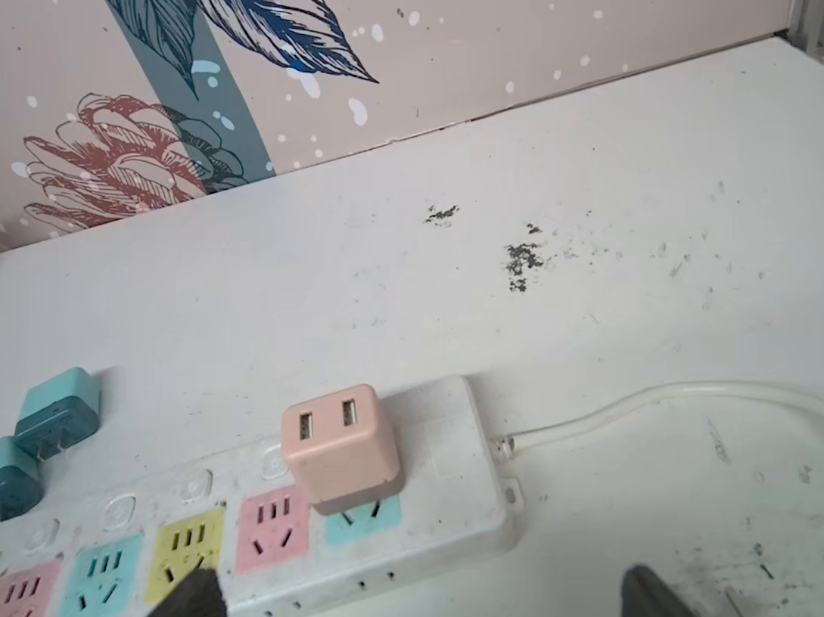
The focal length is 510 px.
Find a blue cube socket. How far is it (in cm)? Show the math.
Location: (61, 404)
Endpoints: (41, 384), (73, 443)
Apparent size = sqrt((73 - 41)^2 + (443 - 384)^2) = 67 px
Actual size: about 4.7 cm
Depth = focal length * actual size / apparent size = 510 * 4.7 / 67 = 35.8 cm
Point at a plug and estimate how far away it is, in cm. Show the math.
Location: (339, 448)
Endpoints: (322, 397), (356, 505)
Apparent size = sqrt((356 - 322)^2 + (505 - 397)^2) = 113 px
Actual size: about 4.7 cm
Depth = focal length * actual size / apparent size = 510 * 4.7 / 113 = 21.2 cm
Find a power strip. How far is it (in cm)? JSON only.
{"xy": [21, 602], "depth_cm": 23.6}
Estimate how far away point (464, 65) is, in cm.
52.8
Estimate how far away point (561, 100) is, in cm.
49.6
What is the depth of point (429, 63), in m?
0.527
